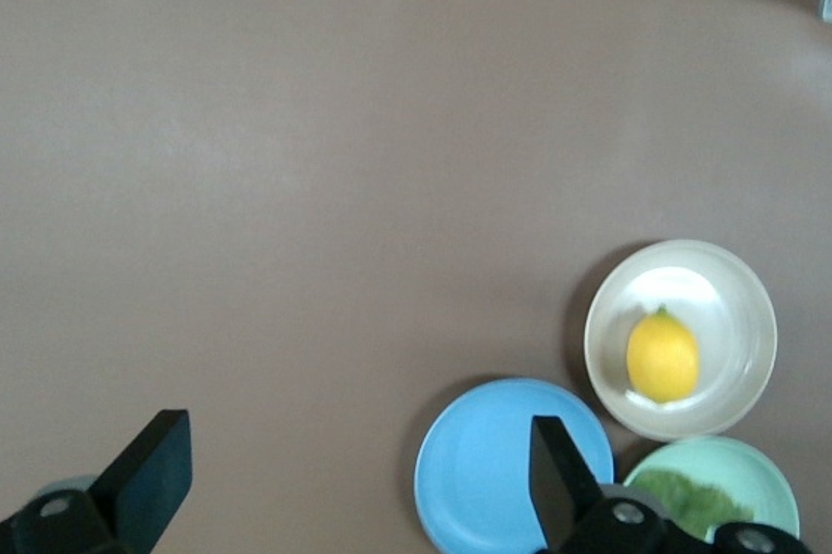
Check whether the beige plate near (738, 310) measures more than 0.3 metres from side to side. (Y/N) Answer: N
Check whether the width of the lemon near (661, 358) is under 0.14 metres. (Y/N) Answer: Y
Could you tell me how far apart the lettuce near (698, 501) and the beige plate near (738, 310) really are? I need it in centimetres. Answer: 19.8 centimetres
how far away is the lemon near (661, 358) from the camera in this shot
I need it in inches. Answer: 21.1 inches
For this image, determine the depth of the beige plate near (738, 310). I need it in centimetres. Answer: 57.9 centimetres
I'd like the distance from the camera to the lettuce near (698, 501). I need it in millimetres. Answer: 581 millimetres
